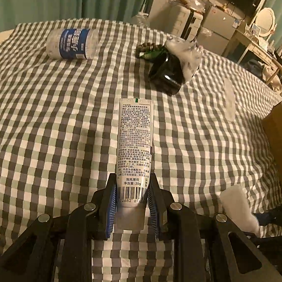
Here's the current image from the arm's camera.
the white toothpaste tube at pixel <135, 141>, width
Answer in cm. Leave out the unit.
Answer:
2.6
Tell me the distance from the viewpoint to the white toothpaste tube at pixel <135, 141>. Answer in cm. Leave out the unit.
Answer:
11.4
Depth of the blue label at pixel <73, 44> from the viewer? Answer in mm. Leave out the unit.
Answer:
201
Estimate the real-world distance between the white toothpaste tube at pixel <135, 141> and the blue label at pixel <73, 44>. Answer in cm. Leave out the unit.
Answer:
20.7
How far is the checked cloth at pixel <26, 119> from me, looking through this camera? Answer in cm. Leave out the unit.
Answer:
17.0
